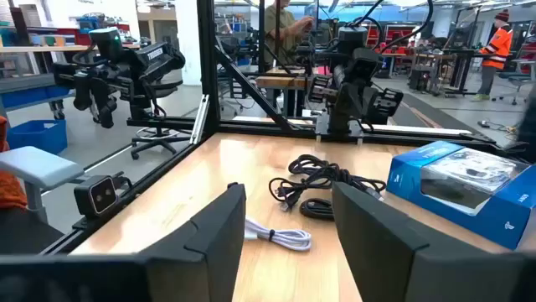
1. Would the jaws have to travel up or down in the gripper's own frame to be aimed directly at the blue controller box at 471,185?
Down
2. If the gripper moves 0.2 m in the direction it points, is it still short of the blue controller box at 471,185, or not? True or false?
True
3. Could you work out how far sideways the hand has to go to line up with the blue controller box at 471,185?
Right 27.8 cm
